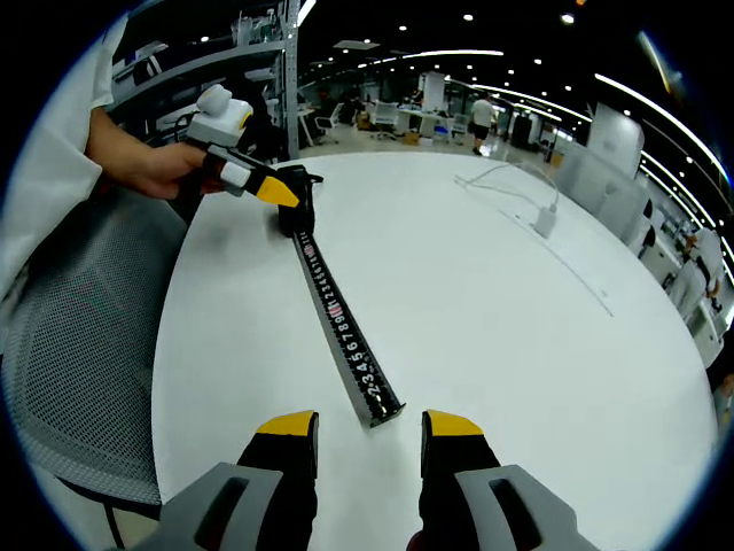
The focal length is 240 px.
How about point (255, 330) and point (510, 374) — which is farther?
point (255, 330)

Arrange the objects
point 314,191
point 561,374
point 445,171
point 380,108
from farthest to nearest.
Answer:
point 380,108
point 445,171
point 314,191
point 561,374

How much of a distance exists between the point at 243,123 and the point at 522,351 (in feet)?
1.284

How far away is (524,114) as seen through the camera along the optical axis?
11.416 ft

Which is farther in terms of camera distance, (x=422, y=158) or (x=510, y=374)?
(x=422, y=158)

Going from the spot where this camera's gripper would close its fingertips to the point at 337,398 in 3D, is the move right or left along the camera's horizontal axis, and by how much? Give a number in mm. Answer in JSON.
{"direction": "left", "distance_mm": 27}

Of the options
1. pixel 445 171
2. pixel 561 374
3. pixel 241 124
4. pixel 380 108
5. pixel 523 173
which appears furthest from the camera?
pixel 380 108

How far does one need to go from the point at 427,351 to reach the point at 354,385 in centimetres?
6.4

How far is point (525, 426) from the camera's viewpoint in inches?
5.52

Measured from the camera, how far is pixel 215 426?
133mm

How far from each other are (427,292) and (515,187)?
0.490 m

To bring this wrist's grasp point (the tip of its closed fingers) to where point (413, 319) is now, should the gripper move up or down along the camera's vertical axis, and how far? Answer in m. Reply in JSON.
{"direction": "up", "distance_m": 0.036}

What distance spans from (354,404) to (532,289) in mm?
236

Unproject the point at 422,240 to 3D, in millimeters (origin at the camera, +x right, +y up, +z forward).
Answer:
(68, 65, 305)

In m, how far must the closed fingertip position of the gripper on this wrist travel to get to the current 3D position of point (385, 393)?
0.037

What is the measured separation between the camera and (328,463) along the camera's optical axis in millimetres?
127

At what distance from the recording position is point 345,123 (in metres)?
4.297

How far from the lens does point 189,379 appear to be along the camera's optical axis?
0.157 meters

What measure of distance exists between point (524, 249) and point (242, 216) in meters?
0.453

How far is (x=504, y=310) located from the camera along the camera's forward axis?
0.722 ft

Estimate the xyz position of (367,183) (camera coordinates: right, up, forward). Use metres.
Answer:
(-0.004, 0.213, 0.448)

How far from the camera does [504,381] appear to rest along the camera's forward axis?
169 mm

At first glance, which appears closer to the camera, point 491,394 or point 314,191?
point 491,394

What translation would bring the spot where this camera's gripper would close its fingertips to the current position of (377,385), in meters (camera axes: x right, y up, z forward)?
(0.002, -0.006, 0.040)

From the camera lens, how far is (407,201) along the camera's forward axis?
390 mm

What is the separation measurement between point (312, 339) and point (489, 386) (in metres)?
0.152

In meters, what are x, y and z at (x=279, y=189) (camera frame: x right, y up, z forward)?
(-0.104, 0.117, 0.250)
